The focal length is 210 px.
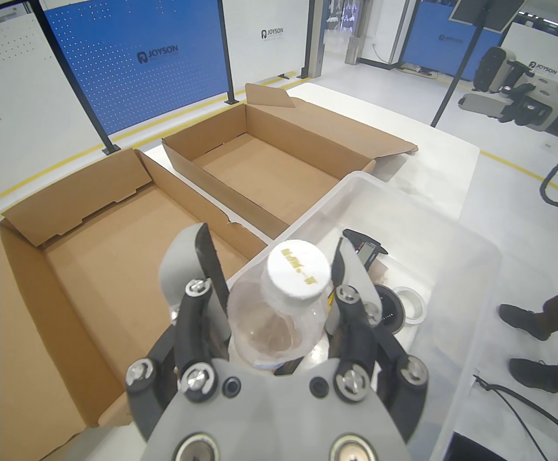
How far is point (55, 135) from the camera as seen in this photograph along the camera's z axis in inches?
61.53

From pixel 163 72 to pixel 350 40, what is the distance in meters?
3.284

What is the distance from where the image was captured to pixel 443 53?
309.0 centimetres

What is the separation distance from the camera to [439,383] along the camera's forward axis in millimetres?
165

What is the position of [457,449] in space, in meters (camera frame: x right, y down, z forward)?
(0.501, 0.575, 0.486)

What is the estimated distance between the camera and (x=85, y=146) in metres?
1.771

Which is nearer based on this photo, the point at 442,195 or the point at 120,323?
the point at 120,323

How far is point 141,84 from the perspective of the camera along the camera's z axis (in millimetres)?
1809

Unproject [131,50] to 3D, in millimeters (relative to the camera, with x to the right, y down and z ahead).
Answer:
(-1199, -1578, 1603)

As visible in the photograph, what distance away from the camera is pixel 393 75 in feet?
10.633

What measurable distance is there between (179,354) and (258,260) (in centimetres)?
13.0

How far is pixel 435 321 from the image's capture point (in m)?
0.243

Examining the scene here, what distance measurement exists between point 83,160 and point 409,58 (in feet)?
16.635

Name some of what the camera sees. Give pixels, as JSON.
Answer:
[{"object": "black caliper", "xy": [367, 250]}, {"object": "clear plastic bottle", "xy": [279, 323]}, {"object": "white ring", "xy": [412, 297]}, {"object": "clear bin", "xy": [392, 193]}]

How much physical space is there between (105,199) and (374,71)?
4495mm

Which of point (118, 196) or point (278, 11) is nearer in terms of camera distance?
point (118, 196)

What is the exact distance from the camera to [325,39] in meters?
3.434

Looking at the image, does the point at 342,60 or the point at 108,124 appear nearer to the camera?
the point at 108,124
